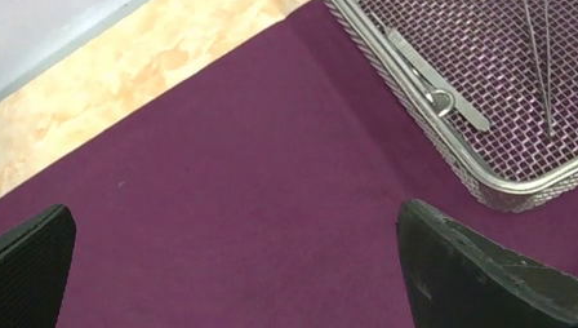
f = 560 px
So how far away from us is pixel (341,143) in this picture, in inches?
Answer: About 16.0 inches.
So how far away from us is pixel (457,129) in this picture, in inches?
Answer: About 15.0 inches.
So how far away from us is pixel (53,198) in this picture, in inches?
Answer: About 18.2 inches.
